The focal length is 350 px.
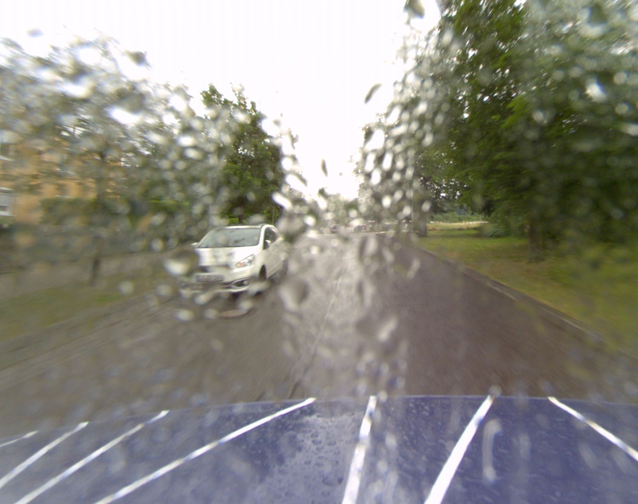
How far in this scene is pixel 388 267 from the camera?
1117 cm

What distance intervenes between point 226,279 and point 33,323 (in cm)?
272

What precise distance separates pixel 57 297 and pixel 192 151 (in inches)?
149

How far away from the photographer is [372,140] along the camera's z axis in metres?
20.5

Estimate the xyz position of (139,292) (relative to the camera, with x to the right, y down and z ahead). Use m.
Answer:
(-3.66, 0.82, 8.20)

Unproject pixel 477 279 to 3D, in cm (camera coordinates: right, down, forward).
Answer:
(383, 67, 784)

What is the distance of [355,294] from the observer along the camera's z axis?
766cm

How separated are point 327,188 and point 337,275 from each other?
66692mm

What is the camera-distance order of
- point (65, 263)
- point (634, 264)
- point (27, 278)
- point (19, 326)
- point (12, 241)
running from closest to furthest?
point (19, 326), point (634, 264), point (27, 278), point (12, 241), point (65, 263)

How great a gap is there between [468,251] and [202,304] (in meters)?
10.3

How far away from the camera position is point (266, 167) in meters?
14.2

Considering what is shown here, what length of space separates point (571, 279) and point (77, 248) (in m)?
15.6

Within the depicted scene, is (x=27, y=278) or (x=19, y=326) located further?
(x=27, y=278)

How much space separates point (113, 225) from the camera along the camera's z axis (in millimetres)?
17225

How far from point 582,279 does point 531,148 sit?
3.79m

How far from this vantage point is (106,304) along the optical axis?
706 cm

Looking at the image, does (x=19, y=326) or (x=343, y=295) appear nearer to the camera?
(x=19, y=326)

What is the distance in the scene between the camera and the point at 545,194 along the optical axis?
7.25 meters

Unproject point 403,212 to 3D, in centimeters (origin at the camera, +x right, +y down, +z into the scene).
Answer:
(651, -293, 2519)

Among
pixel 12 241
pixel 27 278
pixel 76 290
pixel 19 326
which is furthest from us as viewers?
pixel 12 241

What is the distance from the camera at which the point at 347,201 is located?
6483cm

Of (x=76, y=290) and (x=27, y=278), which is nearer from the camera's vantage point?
(x=76, y=290)

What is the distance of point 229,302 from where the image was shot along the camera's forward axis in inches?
306
